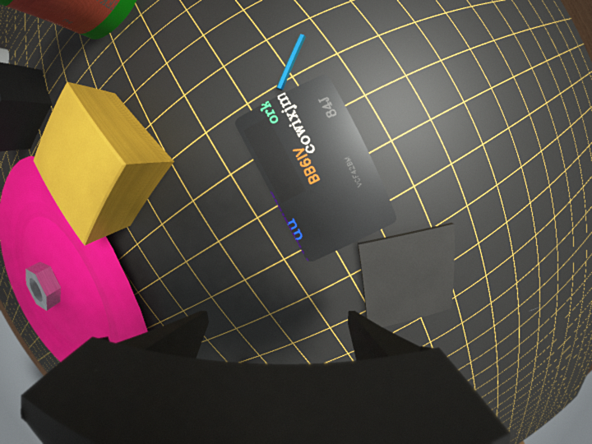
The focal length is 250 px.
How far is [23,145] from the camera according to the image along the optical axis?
4.68 inches

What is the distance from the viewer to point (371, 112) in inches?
4.55

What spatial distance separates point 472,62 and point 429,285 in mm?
139

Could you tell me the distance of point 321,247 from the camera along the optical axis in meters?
0.133

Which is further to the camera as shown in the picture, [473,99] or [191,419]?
[473,99]

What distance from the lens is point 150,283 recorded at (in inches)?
5.82

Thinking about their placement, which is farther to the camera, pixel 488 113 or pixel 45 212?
pixel 45 212

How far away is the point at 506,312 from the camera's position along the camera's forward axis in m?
0.139

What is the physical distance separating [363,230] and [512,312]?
15.4cm

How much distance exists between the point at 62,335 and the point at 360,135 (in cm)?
34.6

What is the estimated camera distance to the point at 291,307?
5.68 inches

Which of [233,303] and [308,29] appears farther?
[233,303]

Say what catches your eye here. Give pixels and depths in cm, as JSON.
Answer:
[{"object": "nut", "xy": [44, 284], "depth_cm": 13.8}, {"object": "plate", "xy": [73, 265], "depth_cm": 14.7}, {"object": "block", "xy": [98, 161], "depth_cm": 8.5}, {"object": "tile", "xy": [408, 275], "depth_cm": 13.2}, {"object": "card", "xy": [316, 168], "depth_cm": 12.3}]

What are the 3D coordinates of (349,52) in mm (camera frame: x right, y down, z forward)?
(28, -88, 108)

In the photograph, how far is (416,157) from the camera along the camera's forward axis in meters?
0.119

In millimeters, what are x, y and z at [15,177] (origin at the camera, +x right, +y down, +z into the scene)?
(-260, -41, 123)

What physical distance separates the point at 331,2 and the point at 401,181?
10.9cm

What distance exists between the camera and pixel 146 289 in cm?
14.9
